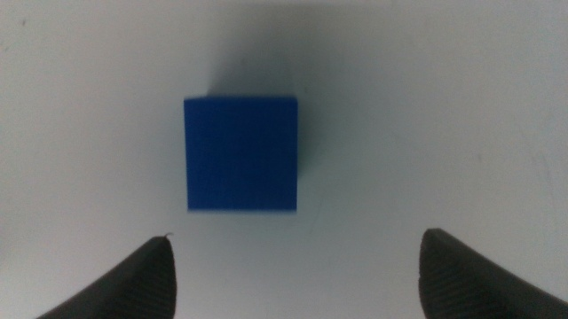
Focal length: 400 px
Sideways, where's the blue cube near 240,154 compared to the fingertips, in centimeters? 2.3cm to the left
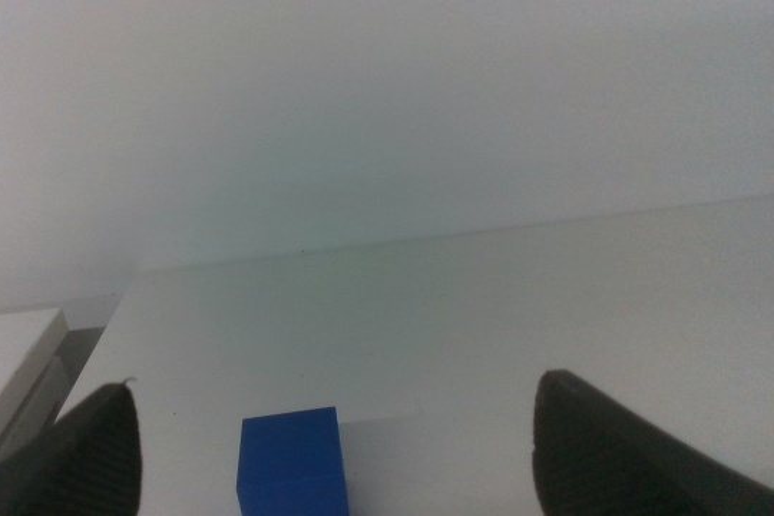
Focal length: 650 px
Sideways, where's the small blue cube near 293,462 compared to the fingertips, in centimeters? 1.5cm to the left
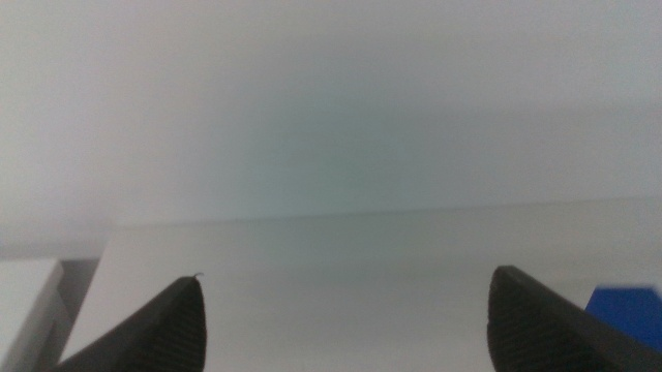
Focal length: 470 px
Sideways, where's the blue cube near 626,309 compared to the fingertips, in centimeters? 22.8cm to the right
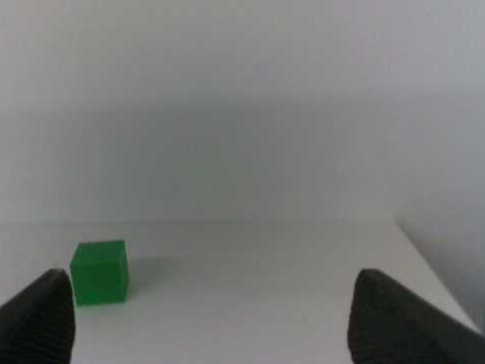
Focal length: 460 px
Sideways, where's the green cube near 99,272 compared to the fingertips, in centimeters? 9.7cm to the left
